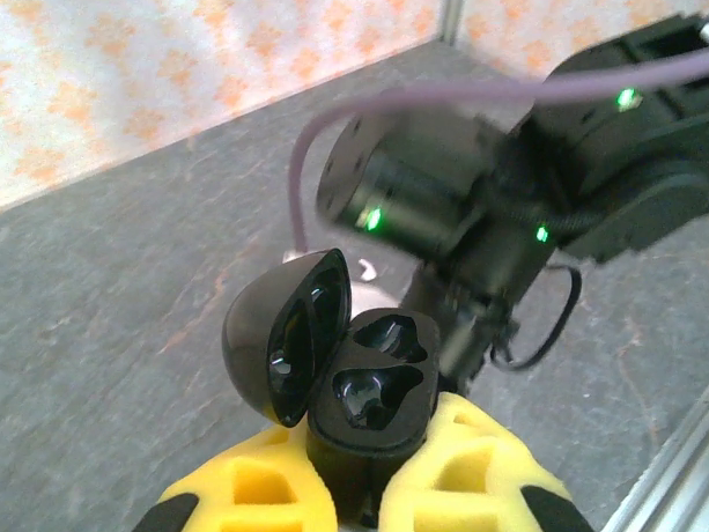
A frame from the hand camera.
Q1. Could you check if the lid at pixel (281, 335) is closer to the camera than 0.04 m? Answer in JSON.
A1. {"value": false}

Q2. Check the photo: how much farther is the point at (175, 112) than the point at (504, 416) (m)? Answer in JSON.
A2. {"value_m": 0.235}

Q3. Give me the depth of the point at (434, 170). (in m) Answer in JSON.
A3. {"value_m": 0.188}

